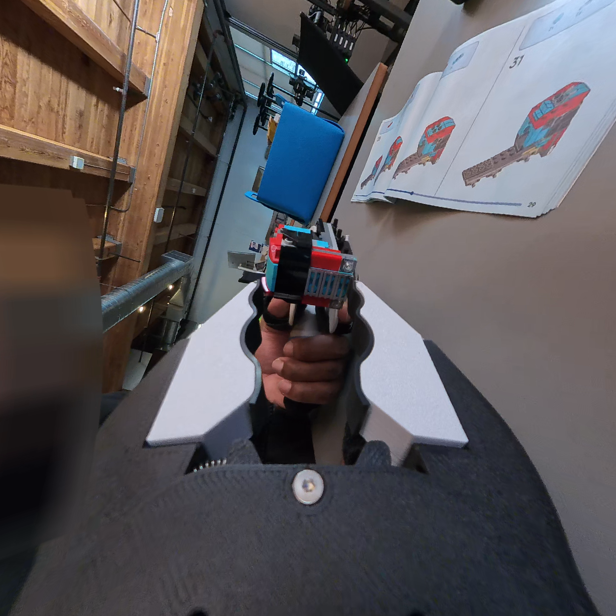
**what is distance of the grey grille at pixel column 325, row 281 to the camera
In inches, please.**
About 5.5 in

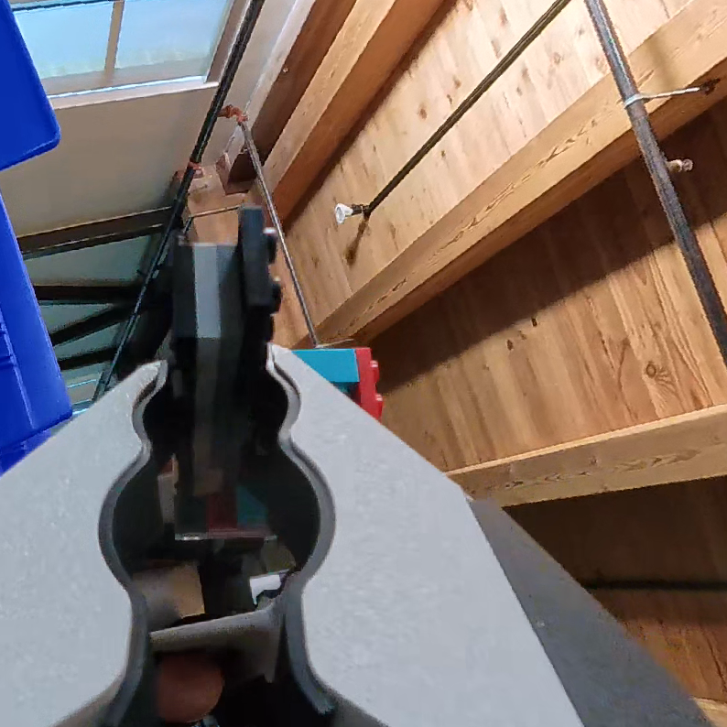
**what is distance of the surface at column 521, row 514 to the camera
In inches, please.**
About 167.6 in

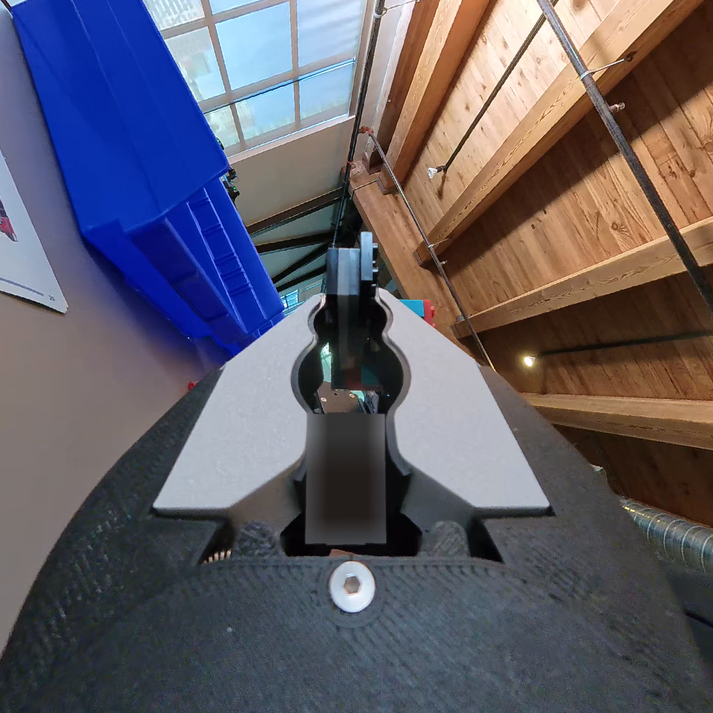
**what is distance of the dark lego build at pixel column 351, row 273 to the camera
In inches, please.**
About 4.8 in

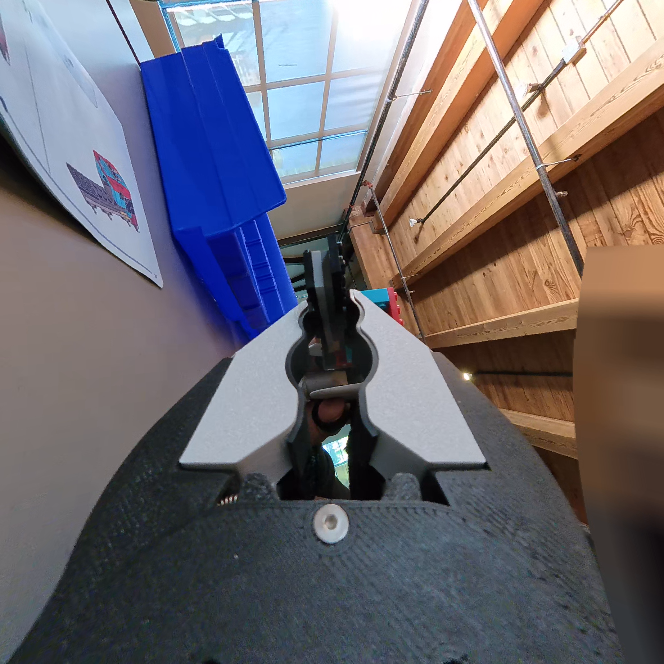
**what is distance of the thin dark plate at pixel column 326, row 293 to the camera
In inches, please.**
About 4.7 in

